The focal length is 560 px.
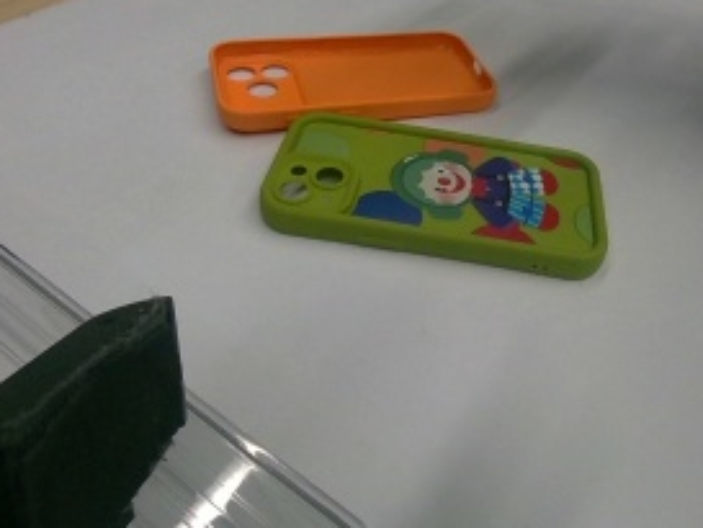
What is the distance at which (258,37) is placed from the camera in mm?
359

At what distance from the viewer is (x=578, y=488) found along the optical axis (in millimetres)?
172

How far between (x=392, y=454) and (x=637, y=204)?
17.6cm

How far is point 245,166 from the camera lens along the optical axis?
276mm

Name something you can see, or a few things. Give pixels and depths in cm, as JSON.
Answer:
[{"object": "green case", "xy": [433, 194], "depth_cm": 24.8}, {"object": "orange case", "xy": [354, 78], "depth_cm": 32.8}]

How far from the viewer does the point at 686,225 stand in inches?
9.99

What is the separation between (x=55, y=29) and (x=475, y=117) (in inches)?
10.21

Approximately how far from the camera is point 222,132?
0.961 ft

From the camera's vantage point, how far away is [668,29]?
1.271 feet

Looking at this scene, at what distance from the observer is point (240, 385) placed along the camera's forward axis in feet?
0.65

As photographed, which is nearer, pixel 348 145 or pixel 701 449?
pixel 701 449

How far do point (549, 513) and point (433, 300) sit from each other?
0.09 meters

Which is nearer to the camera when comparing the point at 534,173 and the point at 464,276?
the point at 464,276

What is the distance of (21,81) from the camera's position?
12.60 inches

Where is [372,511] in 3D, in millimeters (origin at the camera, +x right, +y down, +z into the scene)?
(7, 76, 168)

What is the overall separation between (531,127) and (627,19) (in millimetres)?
172

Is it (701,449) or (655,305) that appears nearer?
(701,449)

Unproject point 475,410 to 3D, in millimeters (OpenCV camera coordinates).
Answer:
(43, 51, 190)
